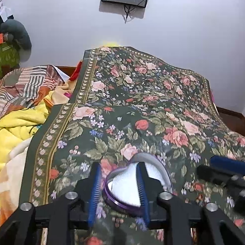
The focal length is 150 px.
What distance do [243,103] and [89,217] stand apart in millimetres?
2491

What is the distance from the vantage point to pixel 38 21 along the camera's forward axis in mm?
1066

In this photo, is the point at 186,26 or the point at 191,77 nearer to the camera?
the point at 191,77

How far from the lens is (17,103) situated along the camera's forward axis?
1.878 ft

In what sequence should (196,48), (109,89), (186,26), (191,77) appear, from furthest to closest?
(196,48)
(186,26)
(191,77)
(109,89)

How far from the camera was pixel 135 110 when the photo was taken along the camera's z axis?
0.347 metres

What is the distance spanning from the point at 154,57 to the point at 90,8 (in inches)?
33.50

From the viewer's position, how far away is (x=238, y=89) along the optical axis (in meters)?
1.598

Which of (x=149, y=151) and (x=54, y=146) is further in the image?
(x=149, y=151)

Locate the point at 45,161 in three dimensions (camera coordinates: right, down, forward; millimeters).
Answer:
(-123, 62, 218)

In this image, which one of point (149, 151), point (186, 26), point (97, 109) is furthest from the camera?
point (186, 26)

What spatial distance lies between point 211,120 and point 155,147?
48.8 cm

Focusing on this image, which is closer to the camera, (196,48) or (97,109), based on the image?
(97,109)

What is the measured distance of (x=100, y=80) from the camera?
1.775 ft

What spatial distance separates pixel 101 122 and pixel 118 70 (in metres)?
0.395

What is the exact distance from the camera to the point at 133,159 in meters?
0.224

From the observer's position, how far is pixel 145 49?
4.438 feet

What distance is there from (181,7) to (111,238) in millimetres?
1630

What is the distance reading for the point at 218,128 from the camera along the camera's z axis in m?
0.551

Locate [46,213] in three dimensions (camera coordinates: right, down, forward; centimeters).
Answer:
(-3.9, 4.7, 6.3)

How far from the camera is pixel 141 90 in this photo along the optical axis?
0.597 m

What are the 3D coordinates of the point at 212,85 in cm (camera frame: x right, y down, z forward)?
(108.3, -45.2, 159.5)

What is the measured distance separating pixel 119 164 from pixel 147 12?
139.2cm
